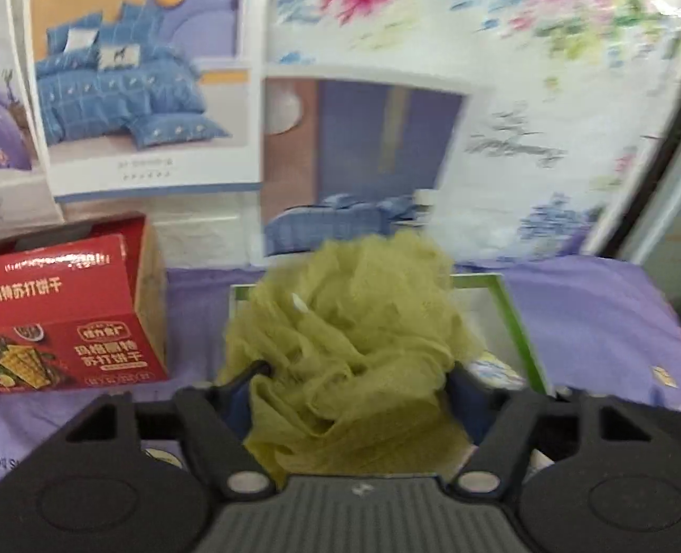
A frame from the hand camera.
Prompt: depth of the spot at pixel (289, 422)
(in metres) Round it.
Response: 0.12 metres

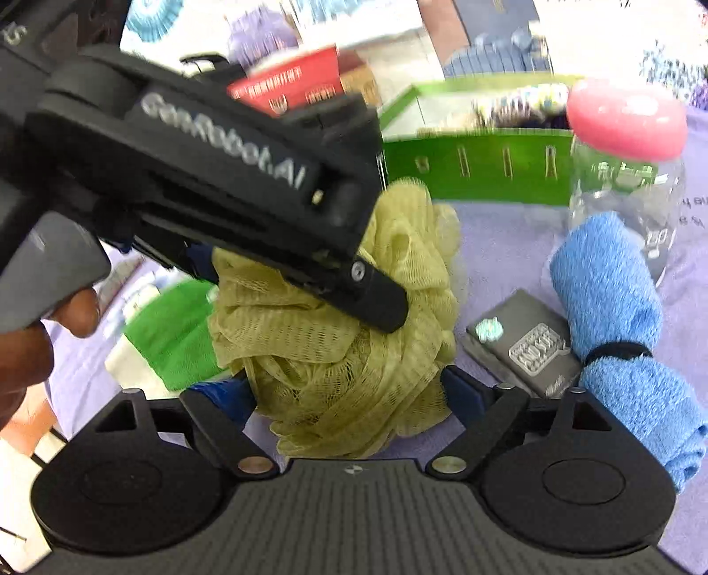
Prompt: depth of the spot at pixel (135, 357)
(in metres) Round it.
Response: 0.21 metres

